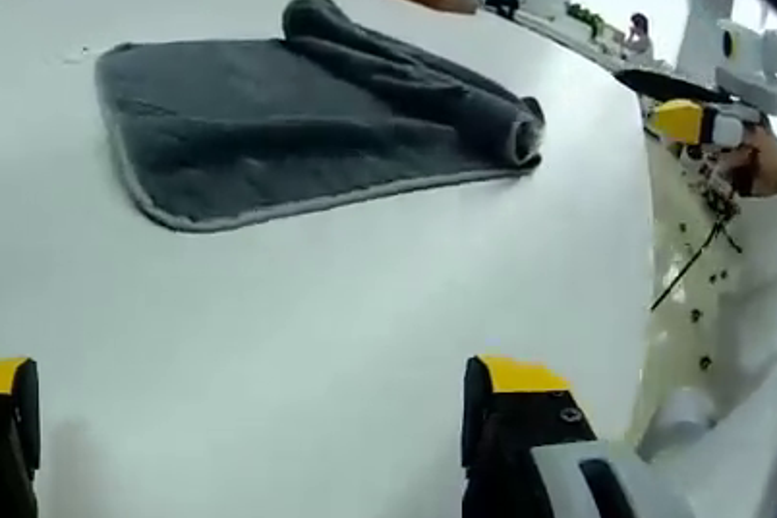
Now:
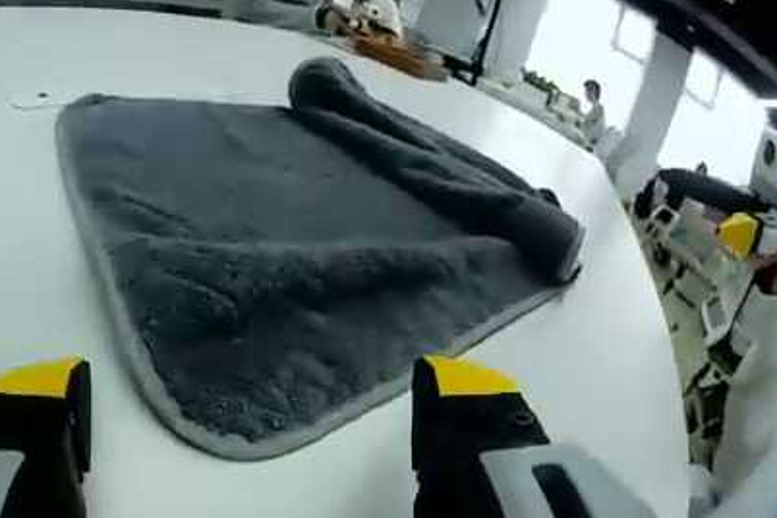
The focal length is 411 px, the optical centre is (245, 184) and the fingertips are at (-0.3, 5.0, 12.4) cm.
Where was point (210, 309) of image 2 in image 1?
[187, 155]
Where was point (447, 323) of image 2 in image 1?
[366, 175]
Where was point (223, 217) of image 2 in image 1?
[212, 110]
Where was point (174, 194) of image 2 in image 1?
[176, 99]
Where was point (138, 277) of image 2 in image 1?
[143, 140]
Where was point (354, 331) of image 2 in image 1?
[287, 172]
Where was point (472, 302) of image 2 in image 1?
[398, 166]
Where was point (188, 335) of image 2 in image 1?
[170, 168]
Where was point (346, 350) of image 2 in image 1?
[276, 182]
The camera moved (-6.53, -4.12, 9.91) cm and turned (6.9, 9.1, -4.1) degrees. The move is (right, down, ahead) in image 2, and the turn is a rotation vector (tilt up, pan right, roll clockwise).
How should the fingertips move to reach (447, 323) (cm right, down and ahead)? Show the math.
Match in image 1: (366, 175)
Lens distortion: too large to triangulate
Estimated depth ≈ 18.7 cm
Right of the camera ≈ 10.6 cm
Down from the camera ≈ 7.3 cm
Offset = (right, down, depth) - fingertips = (10.6, 7.3, 18.7) - (-0.3, 5.0, 12.4) = (10.9, 2.3, 6.3) cm
Between the fingers? no
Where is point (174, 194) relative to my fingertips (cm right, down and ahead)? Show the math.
Match in image 1: (176, 99)
Lens distortion: small
Corrected for the turn = (176, 99) rotated by (-6.9, -9.1, 4.1) degrees = (113, 140)
Disparity in x = 113 - 174 = -61 px
Pixels from centre = 113 - 245 = -132 px
Depth = (focal length · move right - pixels from centre · move ahead) / disparity = (411 · (-6.53) - (-132) · 9.91) / (-61) = (-2683.83 - (-1308.12)) / (-61) = -1375.71 / (-61) = 22.6 cm
Right of the camera = (x - centre x) · depth / focal length = (174 - 245) · 22.6 / 411 = -3.9 cm
Down from the camera = (y - centre y) · depth / focal length = (194 - 184) · 22.6 / 411 = 0.5 cm
Offset = (right, down, depth) - fingertips = (-3.9, 0.5, 22.6) - (-0.3, 5.0, 12.4) = (-3.6, -4.5, 10.2) cm
Between the fingers? no
